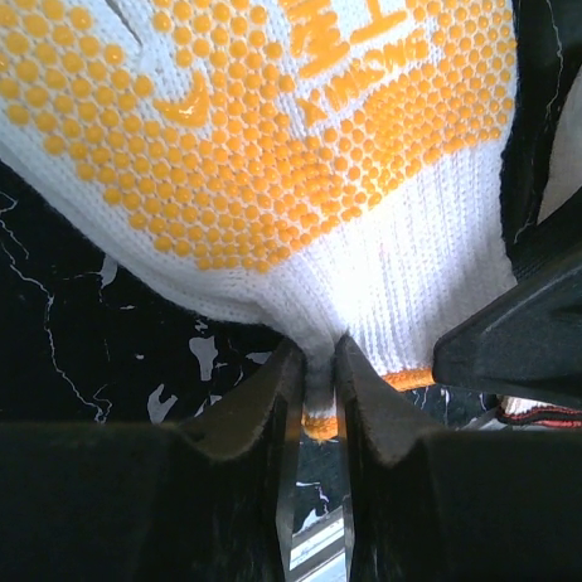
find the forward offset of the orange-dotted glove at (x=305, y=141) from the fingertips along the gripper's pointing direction The orange-dotted glove at (x=305, y=141): 1.9 cm.
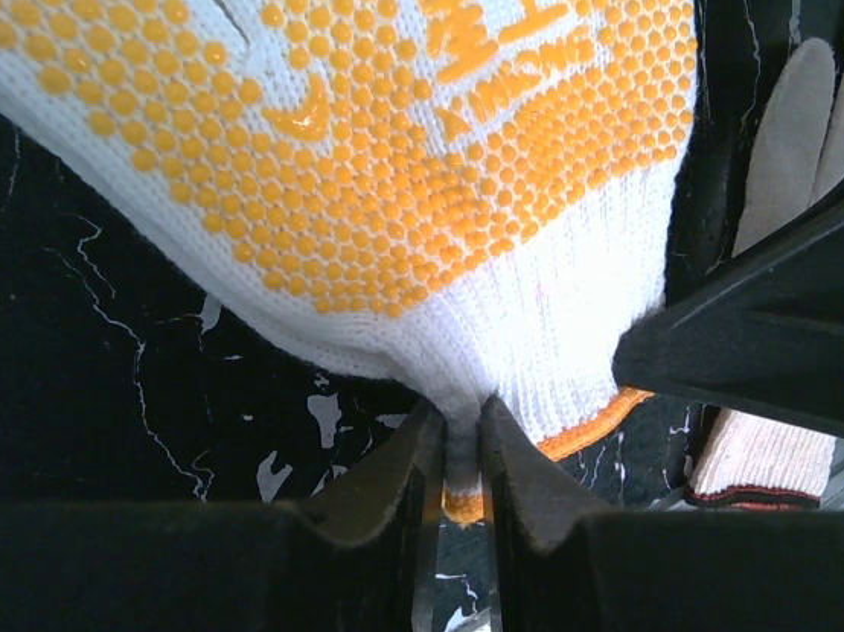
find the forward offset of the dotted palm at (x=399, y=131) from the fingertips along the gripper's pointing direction The dotted palm at (x=399, y=131): 1.9 cm.
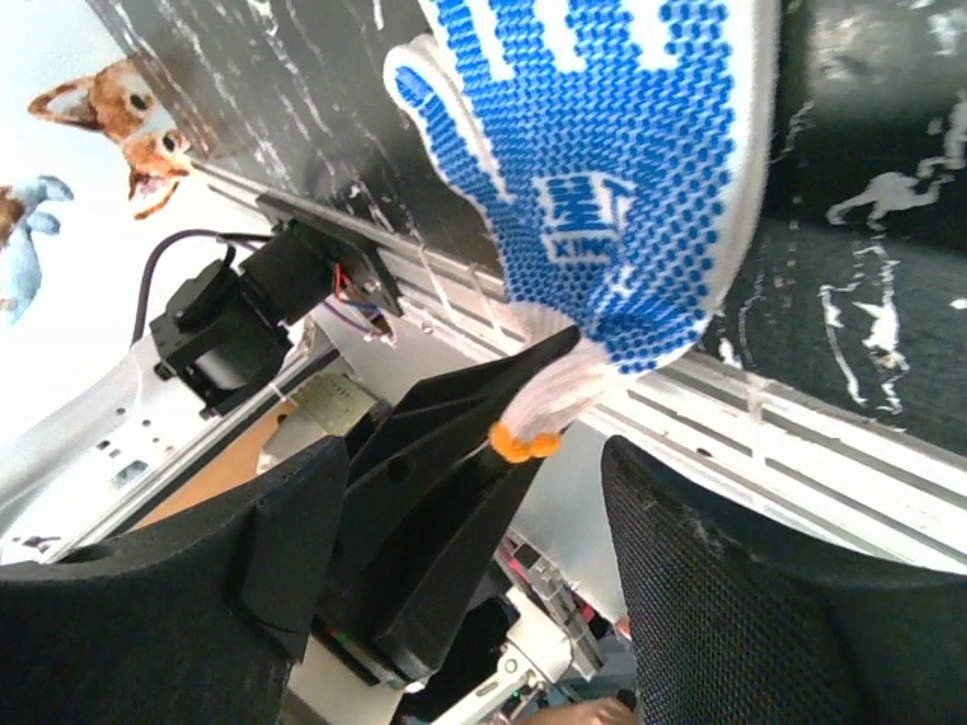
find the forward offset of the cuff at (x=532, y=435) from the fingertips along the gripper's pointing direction The cuff at (x=532, y=435): 2.2 cm.
